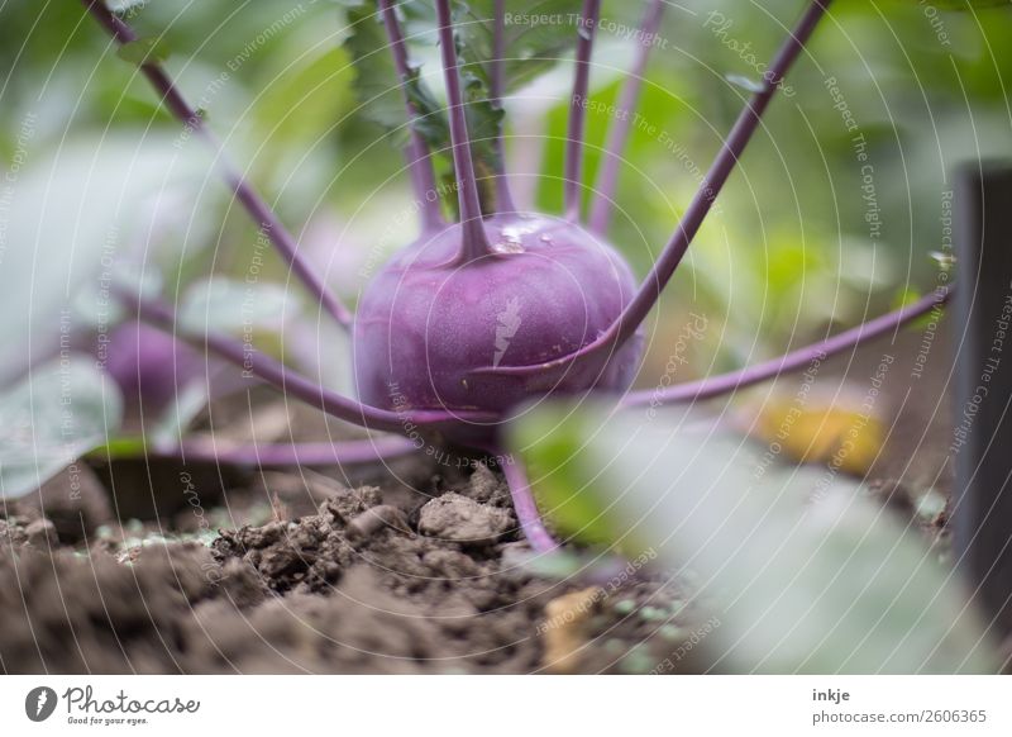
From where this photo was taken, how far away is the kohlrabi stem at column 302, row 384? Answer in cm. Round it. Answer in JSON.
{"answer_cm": 36}

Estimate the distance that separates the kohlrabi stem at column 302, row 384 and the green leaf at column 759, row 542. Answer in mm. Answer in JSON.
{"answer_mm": 121}

